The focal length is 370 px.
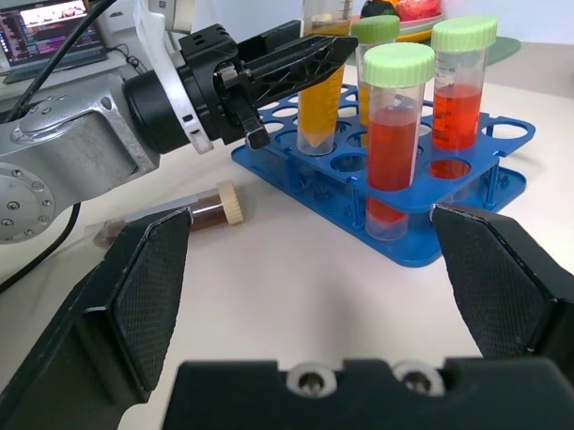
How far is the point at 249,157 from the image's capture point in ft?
1.153

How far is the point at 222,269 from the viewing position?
0.242 metres

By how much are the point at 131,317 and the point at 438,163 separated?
21.7 cm

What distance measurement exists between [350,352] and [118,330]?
0.460 ft

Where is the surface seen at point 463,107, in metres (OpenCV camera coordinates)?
(0.108, -0.066, 0.228)

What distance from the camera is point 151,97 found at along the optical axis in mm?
203

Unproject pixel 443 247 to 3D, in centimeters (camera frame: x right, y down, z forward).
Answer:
(4.0, 0.8, 9.5)

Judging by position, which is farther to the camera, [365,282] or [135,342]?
[365,282]

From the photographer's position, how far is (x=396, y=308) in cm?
19.7

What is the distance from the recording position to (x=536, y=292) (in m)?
0.063

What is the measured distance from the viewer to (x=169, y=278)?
83 mm

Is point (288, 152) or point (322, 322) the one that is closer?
point (322, 322)

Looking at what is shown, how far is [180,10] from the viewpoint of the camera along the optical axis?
0.647 feet

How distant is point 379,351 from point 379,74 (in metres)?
0.133

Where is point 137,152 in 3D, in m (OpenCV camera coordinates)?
(-0.084, -0.035, 0.207)

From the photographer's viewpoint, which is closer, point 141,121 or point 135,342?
point 135,342

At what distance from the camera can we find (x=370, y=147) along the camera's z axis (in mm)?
212

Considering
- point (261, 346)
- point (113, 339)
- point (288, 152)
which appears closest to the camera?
point (113, 339)

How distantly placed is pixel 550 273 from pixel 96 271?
0.080m

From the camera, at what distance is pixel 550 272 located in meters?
0.065

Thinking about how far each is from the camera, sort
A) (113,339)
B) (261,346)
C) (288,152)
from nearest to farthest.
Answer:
(113,339)
(261,346)
(288,152)

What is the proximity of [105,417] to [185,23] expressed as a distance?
0.657ft

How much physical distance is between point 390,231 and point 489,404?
193mm
